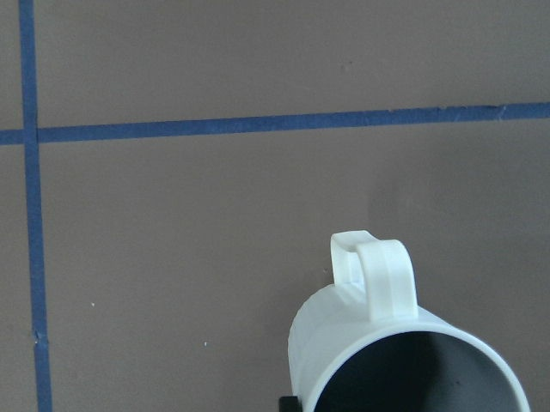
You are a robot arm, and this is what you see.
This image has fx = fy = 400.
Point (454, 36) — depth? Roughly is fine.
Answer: 0.25 metres
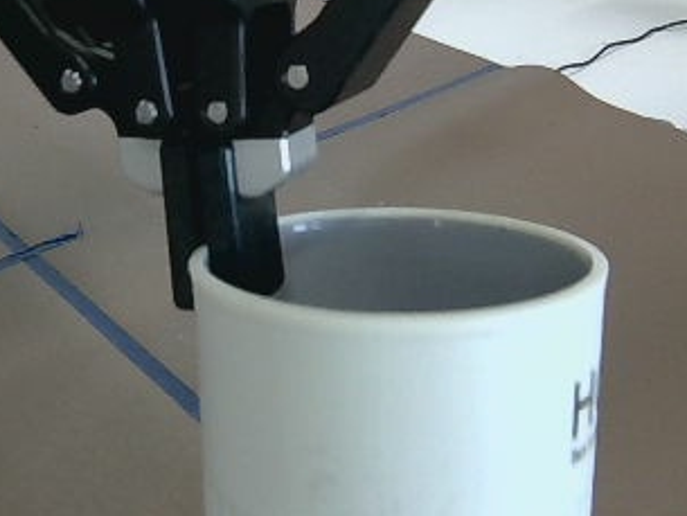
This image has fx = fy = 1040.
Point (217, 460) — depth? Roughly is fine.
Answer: 0.19 metres
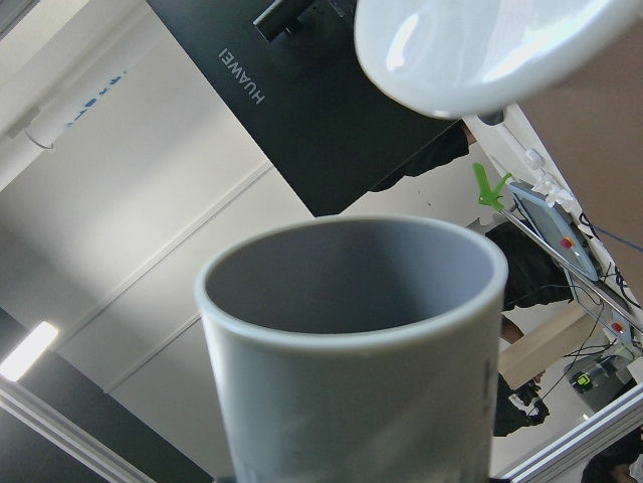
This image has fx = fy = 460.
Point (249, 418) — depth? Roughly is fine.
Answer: 0.10 metres
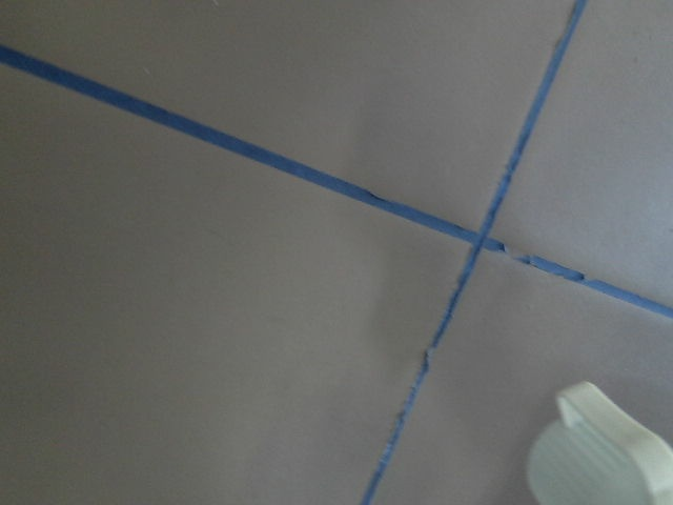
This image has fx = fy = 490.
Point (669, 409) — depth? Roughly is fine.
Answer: 0.56 metres
